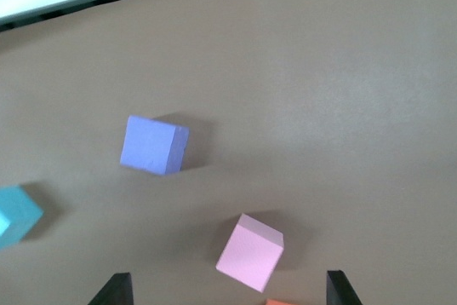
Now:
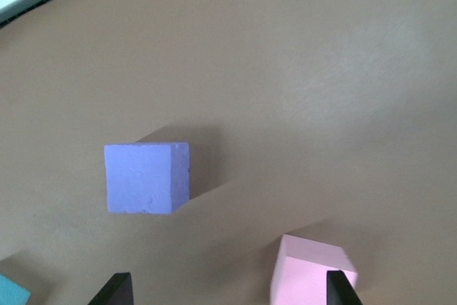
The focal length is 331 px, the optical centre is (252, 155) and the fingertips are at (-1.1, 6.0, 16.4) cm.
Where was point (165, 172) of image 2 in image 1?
[167, 145]
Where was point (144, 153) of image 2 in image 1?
[155, 128]
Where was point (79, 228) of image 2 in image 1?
[93, 173]
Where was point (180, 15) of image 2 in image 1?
[206, 35]
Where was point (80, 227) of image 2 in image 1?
[94, 172]
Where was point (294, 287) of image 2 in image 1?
[239, 248]
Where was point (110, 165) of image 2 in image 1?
[129, 130]
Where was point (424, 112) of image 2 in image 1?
[366, 148]
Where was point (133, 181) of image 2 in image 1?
[142, 145]
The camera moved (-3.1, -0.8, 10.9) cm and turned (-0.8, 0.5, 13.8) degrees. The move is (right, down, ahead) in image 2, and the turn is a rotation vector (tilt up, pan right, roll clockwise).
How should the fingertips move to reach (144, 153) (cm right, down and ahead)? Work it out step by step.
In image 1: (155, 128)
Lens distortion: small
With the camera's turn undone = (155, 128) rotated by (0.8, -0.5, -13.8) degrees = (148, 148)
Disparity in y = 148 − 153 = -5 px, too small to triangulate
Depth by eye ≈ 28.0 cm
Right of the camera = (x − centre x) × depth / focal length = (144 − 252) × 28.0 / 331 = -9.1 cm
Down from the camera = (y − centre y) × depth / focal length = (153 − 155) × 28.0 / 331 = -0.2 cm
Offset = (right, down, depth) − fingertips = (-9.1, -0.2, 28.0) − (-1.1, 6.0, 16.4) = (-8.0, -6.2, 11.6) cm
Would closing now pinch that exact spot? no
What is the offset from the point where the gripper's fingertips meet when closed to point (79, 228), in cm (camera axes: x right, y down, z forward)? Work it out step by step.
In image 1: (93, 173)
Lens distortion: small, but the parallax is too slight for a reliable depth
Depth by eye ≈ 35.8 cm
Right of the camera ≈ -18.9 cm
Down from the camera ≈ 8.0 cm
Offset = (right, down, depth) − fingertips = (-18.9, 8.0, 35.8) − (-1.1, 6.0, 16.4) = (-17.8, 2.0, 19.4) cm
Would closing now pinch that exact spot? no
